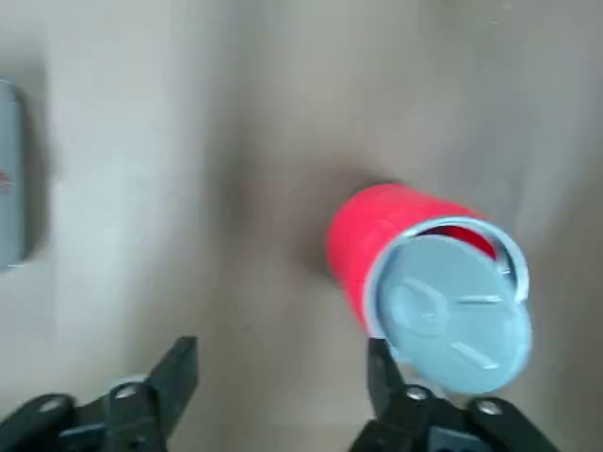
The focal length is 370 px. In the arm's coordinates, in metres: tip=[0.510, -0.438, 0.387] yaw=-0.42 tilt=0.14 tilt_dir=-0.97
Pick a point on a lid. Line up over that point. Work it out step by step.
Lid: at (450, 317)
Spot straight below the gripper: (268, 212)
Error right in the picture ~ 0.173 m
Error up in the picture ~ -0.076 m
Picture right, in the arm's axes = (cos(yaw), sin(yaw)) = (cos(-0.42), sin(-0.42)) = (0.913, -0.408)
Picture up, in the arm's axes = (-sin(yaw), cos(yaw)) = (0.408, 0.913)
Move = error right * picture right + error up * picture up = 0.173 * (0.913, -0.408) + (-0.076) * (0.408, 0.913) = (0.127, -0.140) m
Goal = tip + move = (0.510, -0.438) + (0.127, -0.140) = (0.637, -0.578) m
Distance to move = sqrt(0.127**2 + (-0.140)**2) = 0.189 m
Lined up before moving (within 0.02 m)? 0.189 >= 0.02, so no
